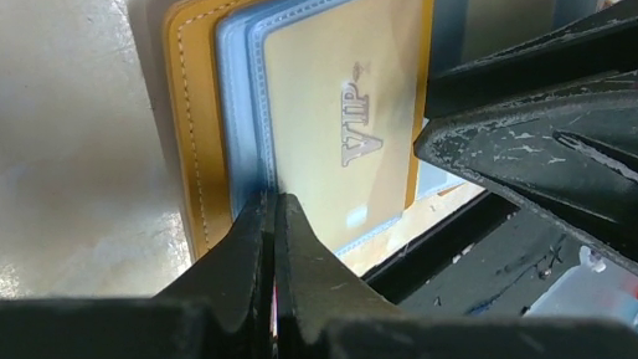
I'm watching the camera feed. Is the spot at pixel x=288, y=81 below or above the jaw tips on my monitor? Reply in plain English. The spot at pixel x=288, y=81 appears above the jaw tips in the image.
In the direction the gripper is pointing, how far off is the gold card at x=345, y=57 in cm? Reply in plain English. 2.4 cm or so.
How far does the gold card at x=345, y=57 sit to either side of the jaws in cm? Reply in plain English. Just about 1.9 cm right.
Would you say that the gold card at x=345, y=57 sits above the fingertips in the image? Yes.
